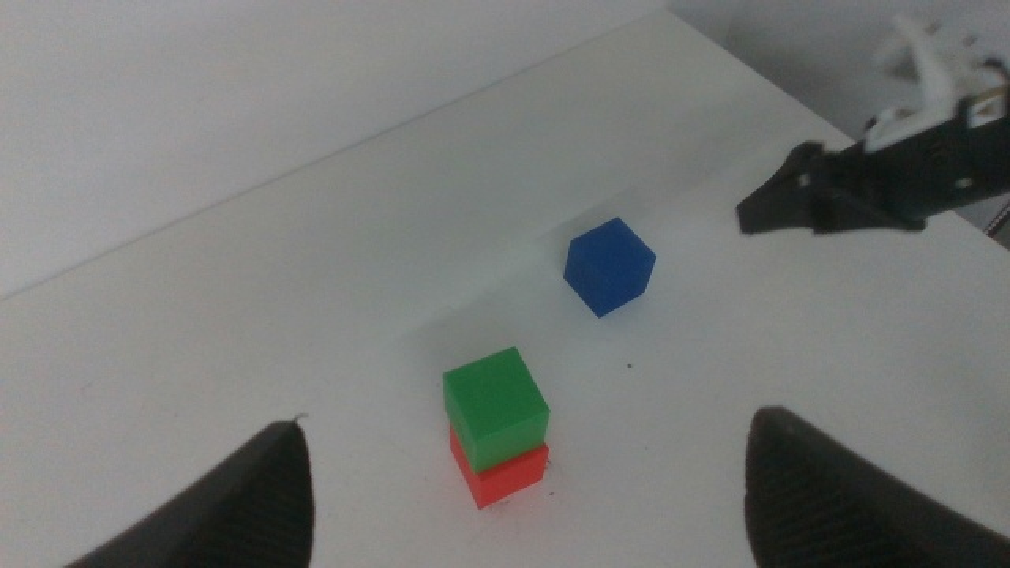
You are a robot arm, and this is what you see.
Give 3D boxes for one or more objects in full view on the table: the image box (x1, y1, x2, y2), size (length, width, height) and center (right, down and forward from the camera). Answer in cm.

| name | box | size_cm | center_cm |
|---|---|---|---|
| blue cube | [565, 218, 656, 317] | [5.6, 5.4, 5.0] | [8.3, -0.7, 57.8] |

